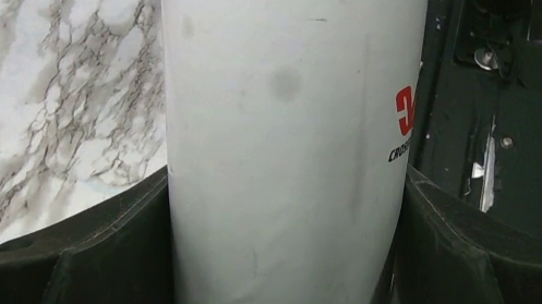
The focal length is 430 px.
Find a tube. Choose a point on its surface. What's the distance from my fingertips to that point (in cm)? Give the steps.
Where the fingertips would meet: at (289, 167), depth ≈ 14.9 cm
Tube: at (294, 119), depth ≈ 8.1 cm
Forward = object depth - fingertip depth = 8.1 - 14.9 = -6.8 cm
Right of the fingertips ≈ 0.4 cm
Down from the fingertips ≈ -1.8 cm
Straight-line distance = √(forward² + right² + down²) = √((-6.8)² + 0.4² + (-1.8)²) = 7.0 cm
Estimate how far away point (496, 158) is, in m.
0.402
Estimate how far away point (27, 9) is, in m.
0.490
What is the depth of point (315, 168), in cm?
8.4
